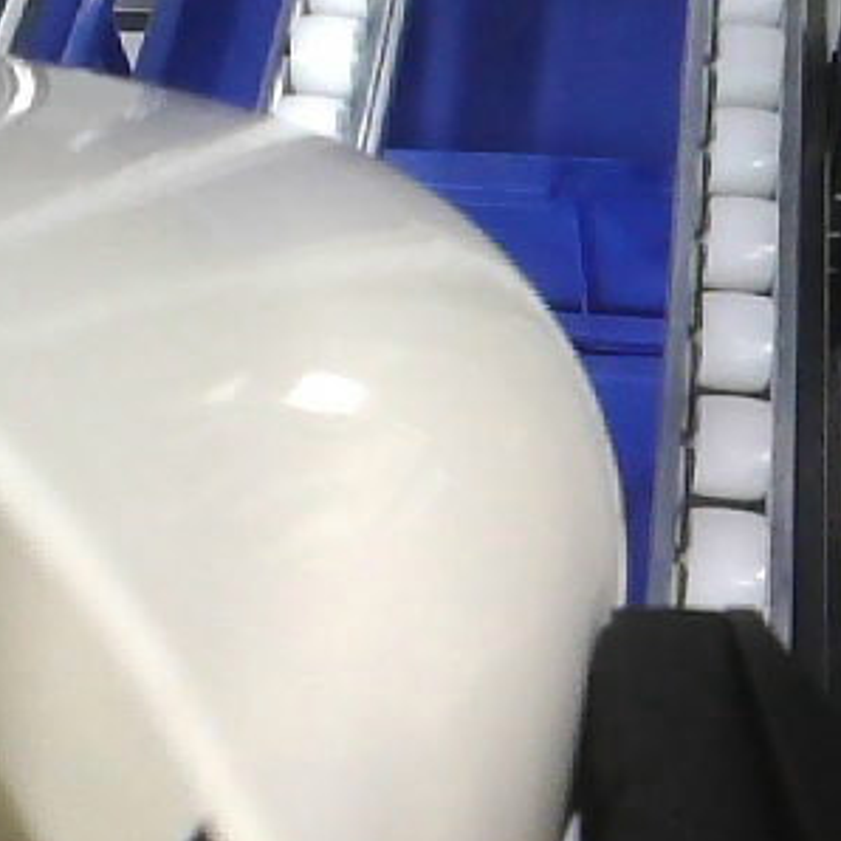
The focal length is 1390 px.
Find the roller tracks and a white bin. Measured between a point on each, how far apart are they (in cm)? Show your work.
Roller tracks: at (740, 210), depth ≈ 42.2 cm
White bin: at (52, 551), depth ≈ 6.5 cm
Offset in the image plane ≈ 9.8 cm
Depth offset = 42.2 − 6.5 = 35.7 cm
Total distance = √(offset in the image plane² + depth offset²) = √(9.8² + 35.7²) = 37.0 cm
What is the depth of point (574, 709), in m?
0.10
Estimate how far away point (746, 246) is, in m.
0.41
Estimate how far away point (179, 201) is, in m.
0.09
